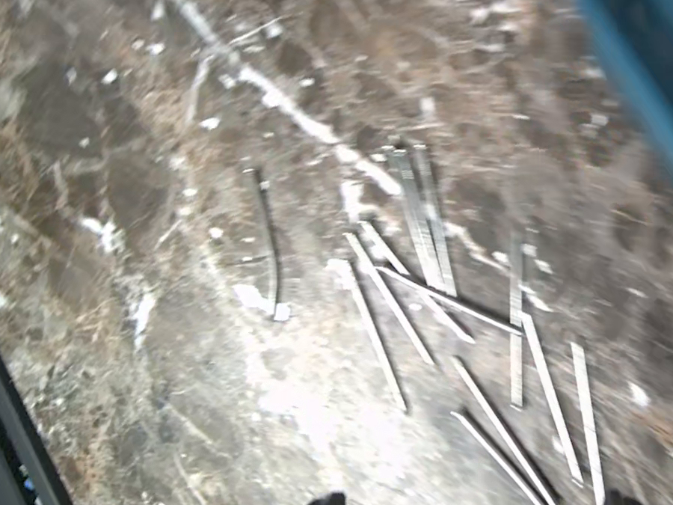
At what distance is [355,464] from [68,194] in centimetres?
20.9

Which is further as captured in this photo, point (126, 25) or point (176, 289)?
point (126, 25)

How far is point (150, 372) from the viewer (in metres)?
0.291

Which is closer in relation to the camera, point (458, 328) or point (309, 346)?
point (458, 328)

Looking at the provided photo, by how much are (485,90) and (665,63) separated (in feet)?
0.268

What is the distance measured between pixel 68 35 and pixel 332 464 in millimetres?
268

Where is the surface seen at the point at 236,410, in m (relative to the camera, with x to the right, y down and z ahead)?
(-0.043, 0.071, 0.269)

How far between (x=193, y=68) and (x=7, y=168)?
0.405ft

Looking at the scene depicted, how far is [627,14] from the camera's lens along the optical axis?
0.648ft

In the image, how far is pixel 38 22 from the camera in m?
0.340

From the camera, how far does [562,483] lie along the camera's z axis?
203mm

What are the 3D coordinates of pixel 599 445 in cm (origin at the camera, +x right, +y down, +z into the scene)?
(11.2, 7.7, 19.7)

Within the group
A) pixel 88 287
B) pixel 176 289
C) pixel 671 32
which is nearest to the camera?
pixel 671 32

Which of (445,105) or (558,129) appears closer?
(558,129)

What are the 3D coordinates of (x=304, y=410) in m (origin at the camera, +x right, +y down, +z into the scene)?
(-0.011, 0.069, 0.254)

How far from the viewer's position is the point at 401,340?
236 millimetres

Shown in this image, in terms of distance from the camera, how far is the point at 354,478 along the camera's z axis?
24.2cm

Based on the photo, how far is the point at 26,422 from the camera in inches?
12.59

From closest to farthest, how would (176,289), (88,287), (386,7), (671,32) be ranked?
(671,32) → (386,7) → (176,289) → (88,287)

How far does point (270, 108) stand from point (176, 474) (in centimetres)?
17.6

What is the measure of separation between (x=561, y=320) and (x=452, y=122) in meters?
0.100

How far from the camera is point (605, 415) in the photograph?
0.645 feet

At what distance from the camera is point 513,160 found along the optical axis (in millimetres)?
220
